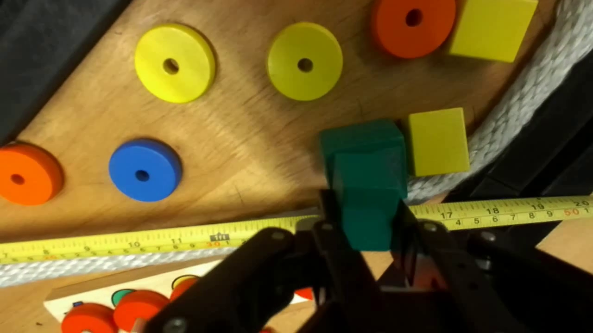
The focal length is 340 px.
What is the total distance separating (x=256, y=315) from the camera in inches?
4.25

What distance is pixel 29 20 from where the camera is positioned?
147mm

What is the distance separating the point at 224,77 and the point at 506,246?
0.143 m

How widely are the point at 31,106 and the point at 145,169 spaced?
2.33 inches

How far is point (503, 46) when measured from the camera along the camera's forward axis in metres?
0.160

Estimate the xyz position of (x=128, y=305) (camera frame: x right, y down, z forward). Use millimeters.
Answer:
(-111, 90, 223)

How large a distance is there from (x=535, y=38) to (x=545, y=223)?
108 millimetres

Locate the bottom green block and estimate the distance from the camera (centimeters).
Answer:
[361,131], 17.7 centimeters

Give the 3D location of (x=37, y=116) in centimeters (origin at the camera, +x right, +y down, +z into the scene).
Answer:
(-13.9, -2.8, 18.2)

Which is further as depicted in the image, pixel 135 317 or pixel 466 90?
pixel 135 317

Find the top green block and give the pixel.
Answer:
[368,229]

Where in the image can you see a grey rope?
[533,88]

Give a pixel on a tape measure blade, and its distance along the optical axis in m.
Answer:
[491,213], 0.187 m

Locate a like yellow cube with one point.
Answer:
(493, 30)

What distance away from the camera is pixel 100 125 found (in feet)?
0.608

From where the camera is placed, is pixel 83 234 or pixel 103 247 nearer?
pixel 103 247

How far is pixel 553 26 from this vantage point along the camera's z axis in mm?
166

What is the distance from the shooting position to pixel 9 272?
0.709ft

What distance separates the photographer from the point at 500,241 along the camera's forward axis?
116 mm

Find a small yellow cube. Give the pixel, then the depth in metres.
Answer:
(439, 143), 0.171 metres

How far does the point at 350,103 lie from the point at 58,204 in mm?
186

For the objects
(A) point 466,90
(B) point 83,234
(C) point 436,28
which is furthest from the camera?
(B) point 83,234

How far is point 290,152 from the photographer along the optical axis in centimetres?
19.6
